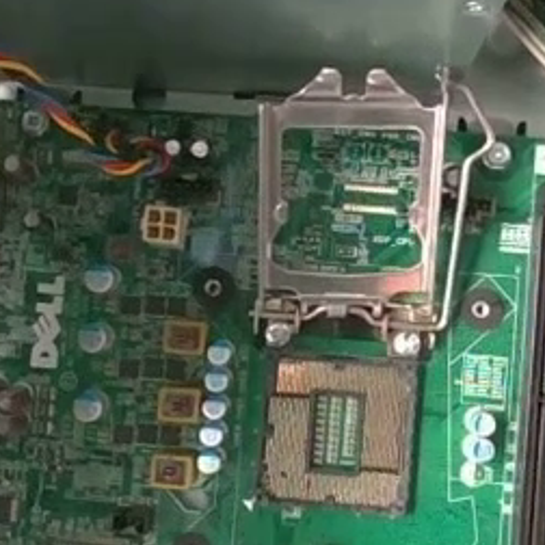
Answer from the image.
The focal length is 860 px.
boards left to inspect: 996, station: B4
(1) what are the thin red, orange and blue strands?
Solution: They are insulated electrical wires.
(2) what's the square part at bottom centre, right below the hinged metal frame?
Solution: an empty CPU socket
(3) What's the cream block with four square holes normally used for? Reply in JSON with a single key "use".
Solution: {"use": "plugging in a power cable to supply the board's processor"}
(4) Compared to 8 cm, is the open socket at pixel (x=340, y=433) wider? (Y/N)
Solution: N.
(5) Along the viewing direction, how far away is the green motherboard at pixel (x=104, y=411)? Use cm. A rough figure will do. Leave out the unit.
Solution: 24
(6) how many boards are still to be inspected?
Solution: 996 boards
